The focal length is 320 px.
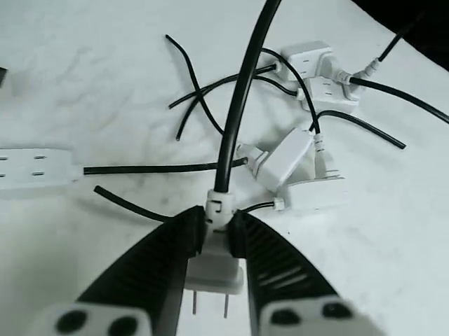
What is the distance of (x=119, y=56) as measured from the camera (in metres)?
0.28

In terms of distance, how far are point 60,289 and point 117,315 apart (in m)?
0.15

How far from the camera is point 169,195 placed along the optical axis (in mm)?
234

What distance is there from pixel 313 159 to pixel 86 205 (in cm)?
18.4

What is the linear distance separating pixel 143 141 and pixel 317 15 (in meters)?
0.26

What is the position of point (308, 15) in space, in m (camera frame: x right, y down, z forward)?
(0.088, -0.174, 0.361)

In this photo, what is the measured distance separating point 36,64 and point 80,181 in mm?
111

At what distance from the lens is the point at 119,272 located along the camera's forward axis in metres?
0.09

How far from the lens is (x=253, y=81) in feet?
0.99

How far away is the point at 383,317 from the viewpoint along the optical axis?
0.755ft

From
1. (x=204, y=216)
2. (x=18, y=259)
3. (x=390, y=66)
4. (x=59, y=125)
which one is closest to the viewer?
(x=204, y=216)

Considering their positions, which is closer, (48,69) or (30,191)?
(30,191)

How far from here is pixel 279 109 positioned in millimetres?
293

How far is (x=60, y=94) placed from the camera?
25.0 centimetres

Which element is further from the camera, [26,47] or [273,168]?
[26,47]

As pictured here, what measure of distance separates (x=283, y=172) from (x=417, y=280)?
0.14m

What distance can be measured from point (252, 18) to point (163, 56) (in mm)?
114

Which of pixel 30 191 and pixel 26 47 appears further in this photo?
pixel 26 47

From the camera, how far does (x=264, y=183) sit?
241 millimetres

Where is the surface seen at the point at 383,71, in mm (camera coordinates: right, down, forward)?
(167, -107, 349)

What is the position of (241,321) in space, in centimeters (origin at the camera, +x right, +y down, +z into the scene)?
(0.7, 10.0, 20.9)

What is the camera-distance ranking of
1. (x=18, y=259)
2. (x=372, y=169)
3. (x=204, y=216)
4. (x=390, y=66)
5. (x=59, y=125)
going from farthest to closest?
(x=390, y=66)
(x=372, y=169)
(x=59, y=125)
(x=18, y=259)
(x=204, y=216)

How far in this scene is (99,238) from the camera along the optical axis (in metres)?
0.21
